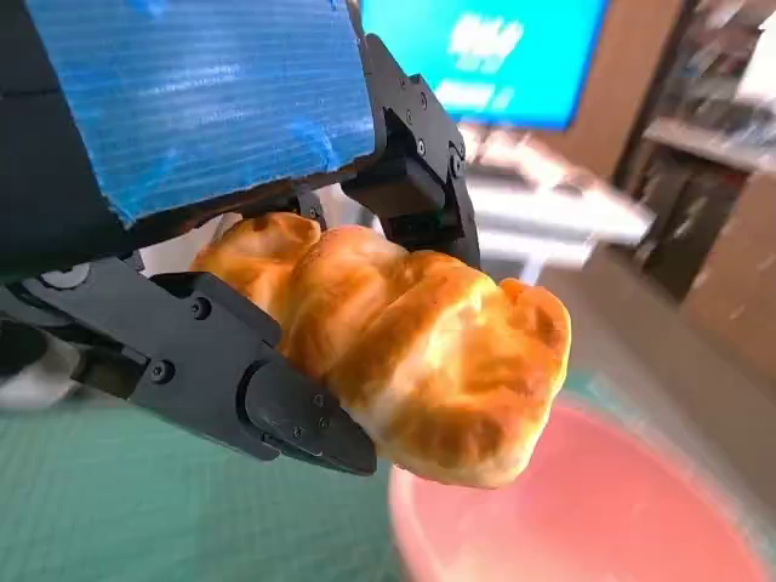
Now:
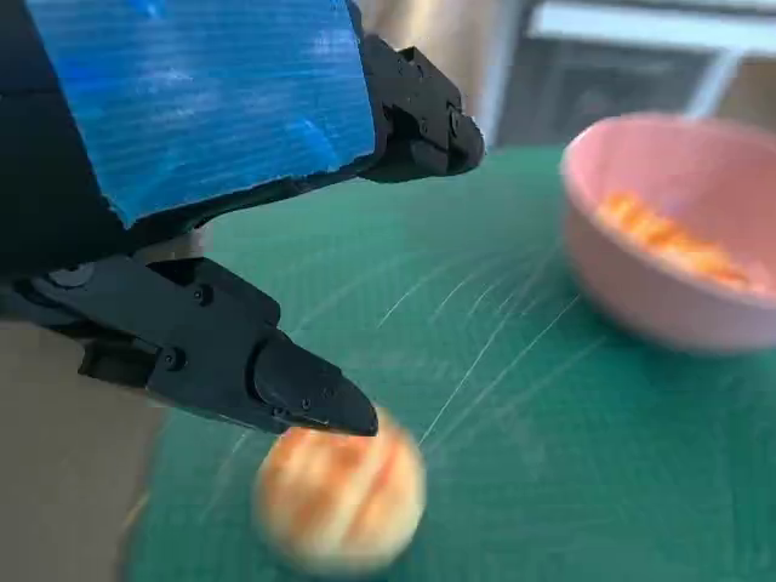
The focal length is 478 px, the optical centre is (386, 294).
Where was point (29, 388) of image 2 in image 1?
out of view
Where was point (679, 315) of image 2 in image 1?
out of view
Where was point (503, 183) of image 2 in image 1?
hidden
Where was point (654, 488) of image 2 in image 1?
out of view
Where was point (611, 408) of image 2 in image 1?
out of view
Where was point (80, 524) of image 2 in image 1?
out of view
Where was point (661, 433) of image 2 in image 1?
out of view
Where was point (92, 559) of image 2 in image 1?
out of view
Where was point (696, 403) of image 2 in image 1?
out of view
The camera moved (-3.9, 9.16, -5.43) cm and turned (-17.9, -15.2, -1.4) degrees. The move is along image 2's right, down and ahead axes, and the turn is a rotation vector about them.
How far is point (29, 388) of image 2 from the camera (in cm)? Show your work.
In image 1: out of view, so can't triangulate
Estimated depth ≈ 27.9 cm
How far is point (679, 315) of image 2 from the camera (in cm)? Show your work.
In image 1: out of view, so can't triangulate
Estimated depth ≈ 25.1 cm
